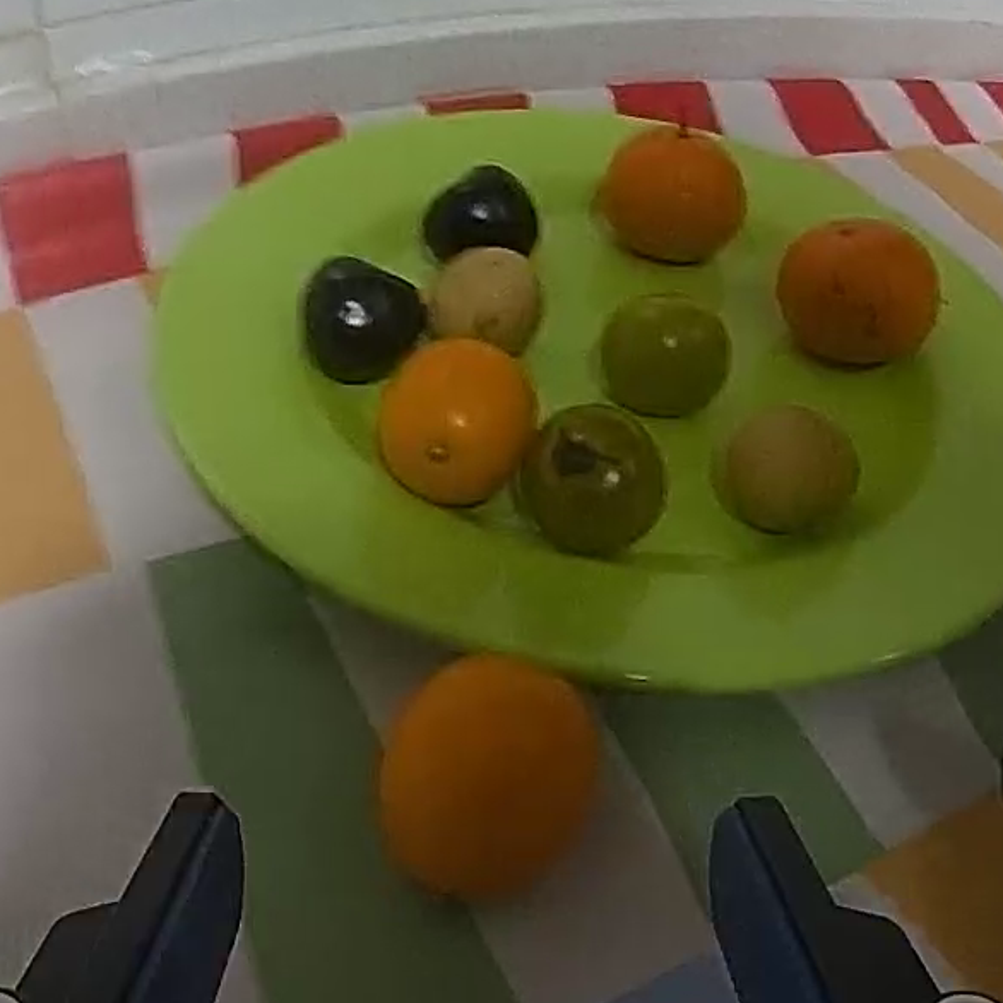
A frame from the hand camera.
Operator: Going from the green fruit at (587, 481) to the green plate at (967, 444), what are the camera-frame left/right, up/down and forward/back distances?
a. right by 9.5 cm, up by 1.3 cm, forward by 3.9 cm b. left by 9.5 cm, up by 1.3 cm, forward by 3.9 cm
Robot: a
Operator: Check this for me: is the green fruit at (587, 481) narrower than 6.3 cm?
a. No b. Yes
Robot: b
